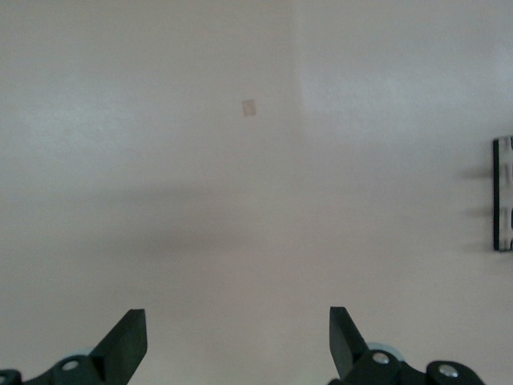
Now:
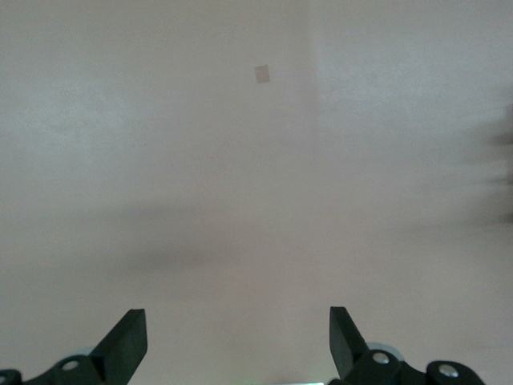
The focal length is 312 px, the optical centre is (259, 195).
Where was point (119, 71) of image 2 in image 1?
[116, 105]
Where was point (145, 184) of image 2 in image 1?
[140, 208]
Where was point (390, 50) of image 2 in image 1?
[371, 87]
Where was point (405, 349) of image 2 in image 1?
hidden
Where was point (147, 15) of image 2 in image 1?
[142, 53]
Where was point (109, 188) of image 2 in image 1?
[107, 212]
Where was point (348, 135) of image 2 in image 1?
[330, 167]
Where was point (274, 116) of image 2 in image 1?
[260, 148]
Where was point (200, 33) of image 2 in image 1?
[191, 70]
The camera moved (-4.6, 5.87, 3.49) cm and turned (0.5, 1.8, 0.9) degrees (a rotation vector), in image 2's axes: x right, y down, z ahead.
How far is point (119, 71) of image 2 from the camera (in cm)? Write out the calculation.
In image 1: (116, 105)
Lens distortion: small
With the camera's turn undone = (116, 105) rotated by (-0.5, -1.8, -0.9) degrees = (103, 109)
Parallax in y = 109 - 71 = 38 px
Pixels from centre = 109 - 195 = -86 px
Depth = (focal length × move down - pixels from centre × move ahead) / parallax = (312 × 5.87 - (-86) × 3.49) / 38 = (1831.44 - (-300.14)) / 38 = 2131.58 / 38 = 56.1 cm
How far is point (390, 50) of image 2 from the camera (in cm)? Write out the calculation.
In image 1: (371, 87)
Lens distortion: small
With the camera's turn undone = (371, 87) rotated by (-0.5, -1.8, -0.9) degrees = (358, 90)
Parallax in y = 90 - 50 = 40 px
Pixels from centre = 90 - 195 = -105 px
Depth = (focal length × move down - pixels from centre × move ahead) / parallax = (312 × 5.87 - (-105) × 3.49) / 40 = (1831.44 - (-366.45)) / 40 = 2197.89 / 40 = 54.9 cm
